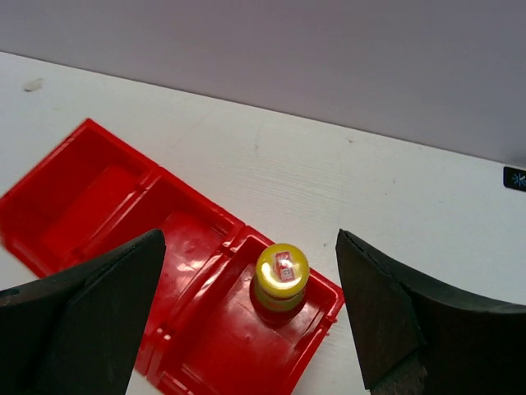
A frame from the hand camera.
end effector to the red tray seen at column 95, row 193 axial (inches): 7.8
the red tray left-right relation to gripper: left
